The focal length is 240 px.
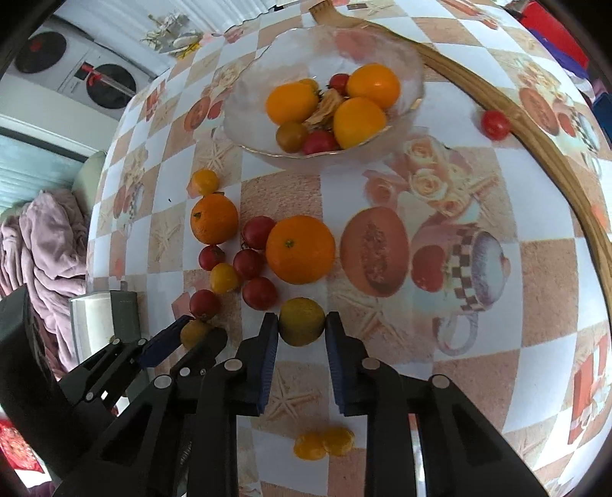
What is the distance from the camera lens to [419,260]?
122 mm

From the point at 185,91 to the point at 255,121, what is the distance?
0.684ft

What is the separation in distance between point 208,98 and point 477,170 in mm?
277

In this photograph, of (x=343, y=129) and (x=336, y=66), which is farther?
(x=336, y=66)

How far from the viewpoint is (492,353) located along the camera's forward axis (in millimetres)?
97

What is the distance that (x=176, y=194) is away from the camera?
206mm

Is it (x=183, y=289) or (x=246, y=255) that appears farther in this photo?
(x=183, y=289)

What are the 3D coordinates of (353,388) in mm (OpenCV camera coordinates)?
(17, 41, 66)

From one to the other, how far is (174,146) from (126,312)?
0.195m

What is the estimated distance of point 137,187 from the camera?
245 mm

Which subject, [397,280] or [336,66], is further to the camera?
[336,66]

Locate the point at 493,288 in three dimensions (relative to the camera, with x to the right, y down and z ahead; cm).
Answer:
(11.3, 1.6, 10.2)

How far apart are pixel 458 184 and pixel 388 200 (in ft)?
0.157

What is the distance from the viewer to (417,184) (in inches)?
4.94

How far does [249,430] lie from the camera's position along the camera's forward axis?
0.151 meters

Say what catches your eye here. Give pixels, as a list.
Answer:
- red tomato (495, 123)

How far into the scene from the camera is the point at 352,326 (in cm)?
13.3

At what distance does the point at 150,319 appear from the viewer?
206mm
